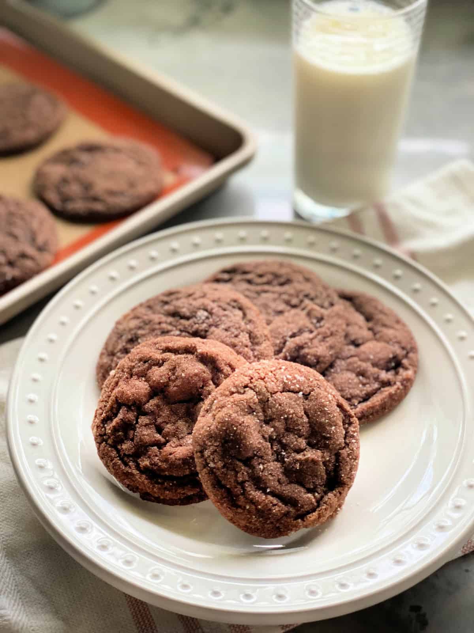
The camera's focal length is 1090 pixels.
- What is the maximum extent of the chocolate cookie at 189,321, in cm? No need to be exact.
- It measures roughly 7 cm.
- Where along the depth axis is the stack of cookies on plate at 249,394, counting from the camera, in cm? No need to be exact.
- It's about 44 cm away.
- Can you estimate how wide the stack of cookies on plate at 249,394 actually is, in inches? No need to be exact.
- Approximately 5 in.
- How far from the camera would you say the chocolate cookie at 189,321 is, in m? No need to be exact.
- 0.50 m, roughly.
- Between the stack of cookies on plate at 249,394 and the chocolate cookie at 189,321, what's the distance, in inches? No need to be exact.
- The distance is about 3 in.
